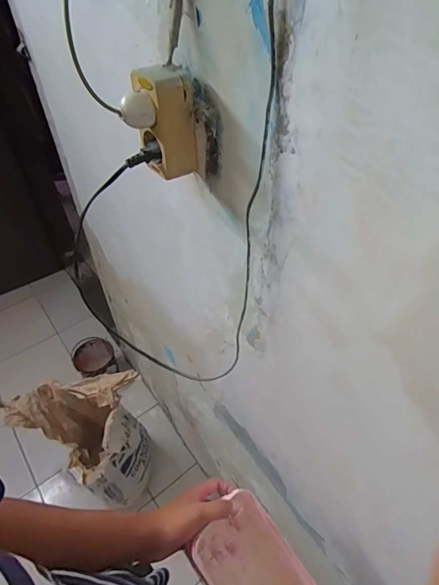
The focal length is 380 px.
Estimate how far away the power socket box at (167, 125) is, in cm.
41.0
